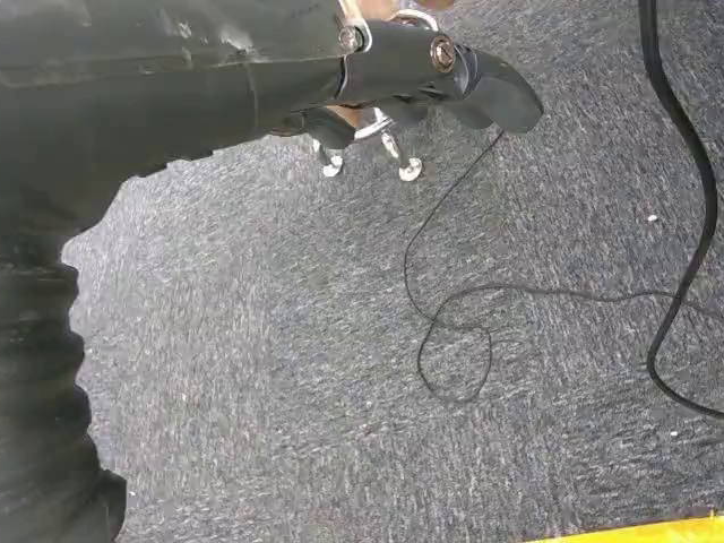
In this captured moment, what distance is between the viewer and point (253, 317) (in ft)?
3.234

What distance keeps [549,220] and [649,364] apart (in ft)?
1.204

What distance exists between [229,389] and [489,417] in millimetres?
535

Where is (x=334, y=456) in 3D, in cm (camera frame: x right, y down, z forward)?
(-4.1, 28.6, 75.6)

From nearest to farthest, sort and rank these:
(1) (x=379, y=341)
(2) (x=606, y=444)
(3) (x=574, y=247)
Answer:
(2) (x=606, y=444) → (3) (x=574, y=247) → (1) (x=379, y=341)

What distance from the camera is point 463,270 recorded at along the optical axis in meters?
0.731

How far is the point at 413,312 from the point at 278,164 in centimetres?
54.5

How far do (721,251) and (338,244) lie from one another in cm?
60.8

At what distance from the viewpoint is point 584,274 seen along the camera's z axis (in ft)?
2.014

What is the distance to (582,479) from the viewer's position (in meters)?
0.528

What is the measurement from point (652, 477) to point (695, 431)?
0.223 ft

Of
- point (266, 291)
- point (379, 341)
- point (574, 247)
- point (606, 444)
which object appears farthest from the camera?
point (266, 291)

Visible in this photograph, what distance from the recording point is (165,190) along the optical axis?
1400 mm

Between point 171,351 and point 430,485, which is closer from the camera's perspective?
point 430,485

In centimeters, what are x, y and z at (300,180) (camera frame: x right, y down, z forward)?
(-12.8, -19.4, 105.6)

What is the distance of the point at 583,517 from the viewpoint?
1.685 feet

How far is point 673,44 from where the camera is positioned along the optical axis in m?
0.652

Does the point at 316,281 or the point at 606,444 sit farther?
the point at 316,281

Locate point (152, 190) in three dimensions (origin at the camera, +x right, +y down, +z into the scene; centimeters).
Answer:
(-59.1, -23.0, 145.0)

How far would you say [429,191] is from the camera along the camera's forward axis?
2.726 ft

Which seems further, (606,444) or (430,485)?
(430,485)

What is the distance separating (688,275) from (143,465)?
106.5 centimetres

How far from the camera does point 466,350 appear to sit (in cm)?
68.0
